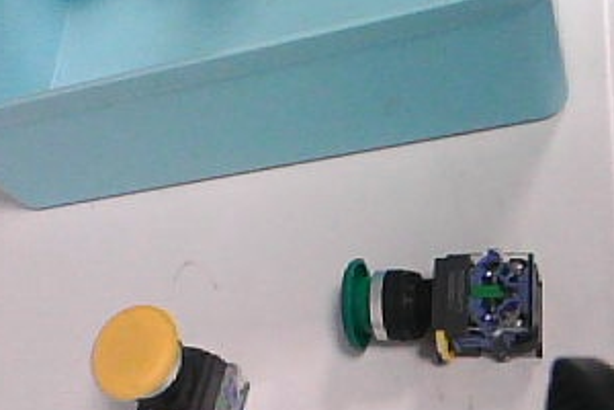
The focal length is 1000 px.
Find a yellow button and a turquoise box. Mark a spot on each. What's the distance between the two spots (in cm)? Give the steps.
Yellow button: pixel (136, 351), depth ≈ 37.8 cm
Turquoise box: pixel (136, 33), depth ≈ 58.6 cm
Offset across the image ≈ 14.3 cm
Depth offset = 58.6 - 37.8 = 20.8 cm
Straight-line distance = sqrt(offset across the image^2 + depth offset^2) = sqrt(14.3^2 + 20.8^2) = 25.2 cm
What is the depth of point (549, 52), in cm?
40.4
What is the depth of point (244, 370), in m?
0.442
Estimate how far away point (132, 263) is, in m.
0.502
